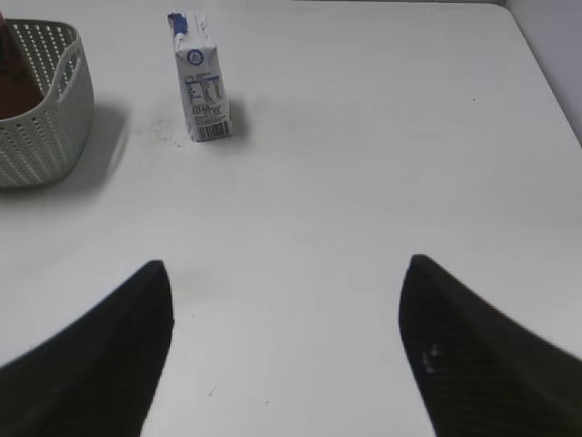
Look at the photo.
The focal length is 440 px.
I'd like the distance from the camera to the cola can at pixel (14, 86). Tell me briefly.
Along the camera's viewing axis, the cola can at pixel (14, 86) is 373mm out.

At what distance from the camera does the basket at pixel (41, 119) appear? Tell me briefly.
Along the camera's viewing axis, the basket at pixel (41, 119) is 356mm out.

What depth would a depth sensor at the camera report for point (120, 218)? Tell me briefly.
Measured from the camera, point (120, 218) is 392mm away.

does point (353, 119) sit further than 900mm away from the lens
Yes or no?
no

